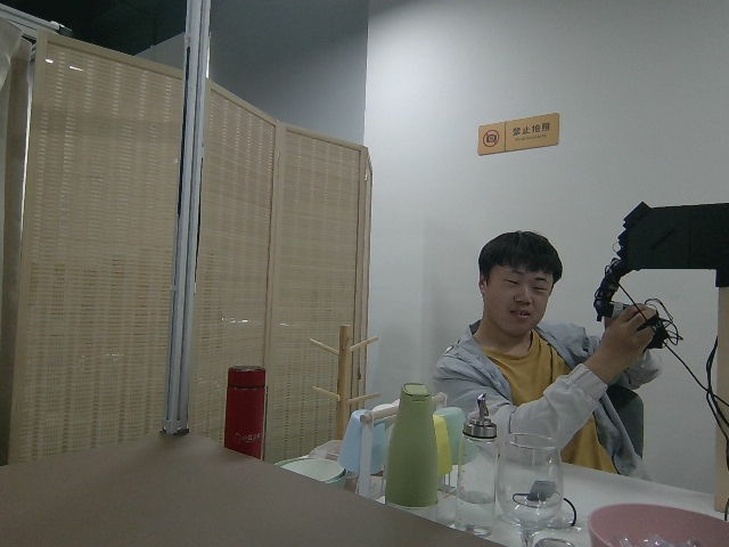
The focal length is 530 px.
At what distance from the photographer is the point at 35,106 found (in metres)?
1.231

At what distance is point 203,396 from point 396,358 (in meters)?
1.477

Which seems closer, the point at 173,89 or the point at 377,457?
the point at 377,457

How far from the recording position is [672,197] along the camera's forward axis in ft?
7.022

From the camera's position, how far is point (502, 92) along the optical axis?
2601 millimetres

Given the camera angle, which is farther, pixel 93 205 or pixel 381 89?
pixel 381 89

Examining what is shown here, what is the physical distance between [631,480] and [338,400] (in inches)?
24.39

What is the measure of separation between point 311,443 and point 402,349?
102.3cm

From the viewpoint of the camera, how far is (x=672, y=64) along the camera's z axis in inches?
85.27

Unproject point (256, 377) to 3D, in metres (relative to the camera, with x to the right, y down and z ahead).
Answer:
(-0.181, 0.169, 0.884)

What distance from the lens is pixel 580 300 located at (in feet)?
7.636

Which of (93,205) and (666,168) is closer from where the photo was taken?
(93,205)

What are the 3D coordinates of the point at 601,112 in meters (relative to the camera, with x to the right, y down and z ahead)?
(1.037, -0.721, 2.319)

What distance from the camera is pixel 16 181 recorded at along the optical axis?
48.16 inches

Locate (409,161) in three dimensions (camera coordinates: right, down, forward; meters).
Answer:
(0.242, -0.632, 2.901)

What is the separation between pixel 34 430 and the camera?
123.7 cm

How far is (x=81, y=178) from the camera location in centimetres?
129.5

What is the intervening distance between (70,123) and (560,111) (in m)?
2.018

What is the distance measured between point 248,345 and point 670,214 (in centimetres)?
123.8

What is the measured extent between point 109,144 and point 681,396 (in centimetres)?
218.8

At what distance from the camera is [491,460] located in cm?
80.4

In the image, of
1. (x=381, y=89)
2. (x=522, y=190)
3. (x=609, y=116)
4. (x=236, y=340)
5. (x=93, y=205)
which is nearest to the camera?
(x=93, y=205)

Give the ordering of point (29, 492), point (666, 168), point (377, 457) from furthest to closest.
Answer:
point (666, 168), point (377, 457), point (29, 492)
